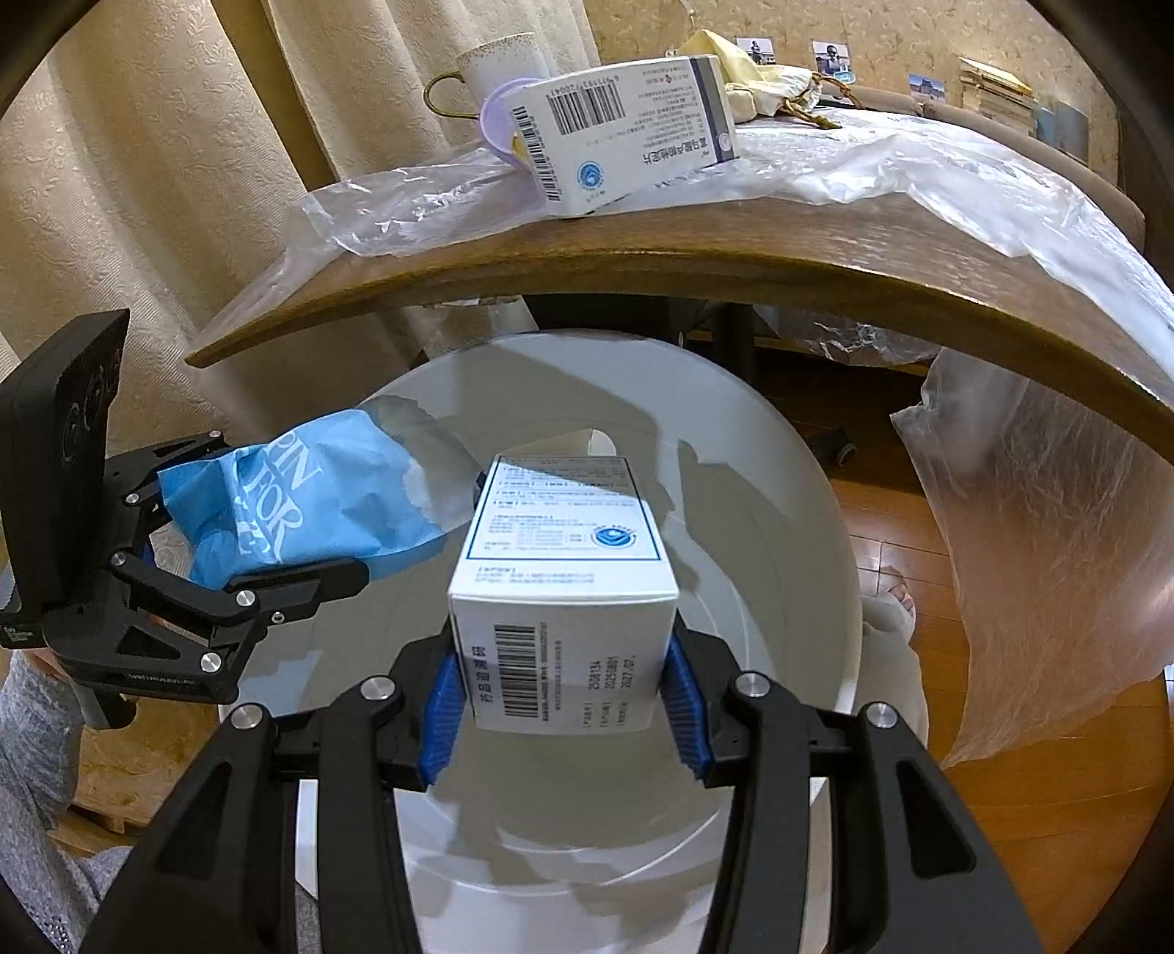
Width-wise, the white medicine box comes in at 1.8 inches.
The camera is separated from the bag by 5.4 inches.
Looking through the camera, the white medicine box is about 3.5 inches away.
